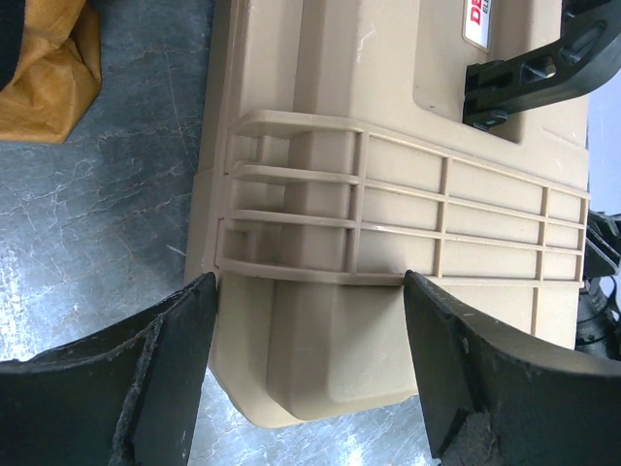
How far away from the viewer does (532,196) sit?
0.21 meters

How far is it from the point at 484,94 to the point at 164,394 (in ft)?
0.65

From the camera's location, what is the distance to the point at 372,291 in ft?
0.48

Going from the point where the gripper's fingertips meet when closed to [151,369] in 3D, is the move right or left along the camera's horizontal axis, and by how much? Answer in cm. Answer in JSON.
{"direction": "left", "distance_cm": 3.6}

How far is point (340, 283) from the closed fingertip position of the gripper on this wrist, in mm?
15

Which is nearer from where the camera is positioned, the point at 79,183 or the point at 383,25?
the point at 383,25

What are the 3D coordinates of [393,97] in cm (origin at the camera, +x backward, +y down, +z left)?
(-14.9, -5.4, -3.0)

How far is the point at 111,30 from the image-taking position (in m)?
0.28

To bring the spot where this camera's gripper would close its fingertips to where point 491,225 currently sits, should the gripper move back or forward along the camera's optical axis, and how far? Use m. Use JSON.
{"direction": "forward", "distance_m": 0.038}

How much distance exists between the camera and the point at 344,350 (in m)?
0.14

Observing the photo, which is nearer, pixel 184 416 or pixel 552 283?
pixel 184 416

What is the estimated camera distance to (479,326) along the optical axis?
9.2 centimetres

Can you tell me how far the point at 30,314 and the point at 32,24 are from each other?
18.8 cm

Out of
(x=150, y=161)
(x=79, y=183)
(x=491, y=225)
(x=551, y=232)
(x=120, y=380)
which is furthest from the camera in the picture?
(x=150, y=161)

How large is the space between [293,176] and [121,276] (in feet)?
0.72

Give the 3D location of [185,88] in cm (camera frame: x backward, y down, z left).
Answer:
(-31.4, -12.0, 10.8)

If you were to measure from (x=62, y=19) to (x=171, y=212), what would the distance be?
0.497 feet

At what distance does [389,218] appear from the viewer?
150 millimetres

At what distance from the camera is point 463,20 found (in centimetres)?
21.0

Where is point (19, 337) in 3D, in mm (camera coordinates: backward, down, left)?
(-261, 72, 206)

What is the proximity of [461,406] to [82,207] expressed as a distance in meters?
0.29

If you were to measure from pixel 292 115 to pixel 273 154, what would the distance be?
0.060ft

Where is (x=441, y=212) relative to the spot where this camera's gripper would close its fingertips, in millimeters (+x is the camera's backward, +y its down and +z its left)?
(-15, -29, -56)

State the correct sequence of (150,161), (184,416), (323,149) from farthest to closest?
(150,161)
(323,149)
(184,416)

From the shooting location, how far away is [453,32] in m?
0.21

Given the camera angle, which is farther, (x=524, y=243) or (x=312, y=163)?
(x=524, y=243)

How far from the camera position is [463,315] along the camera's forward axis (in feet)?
0.33
